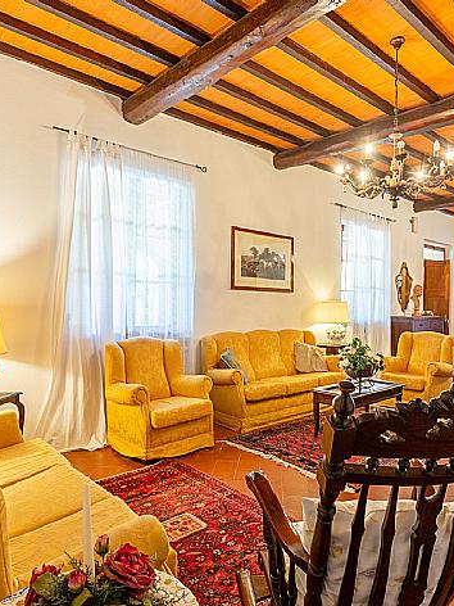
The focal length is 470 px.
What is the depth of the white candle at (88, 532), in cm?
90.1
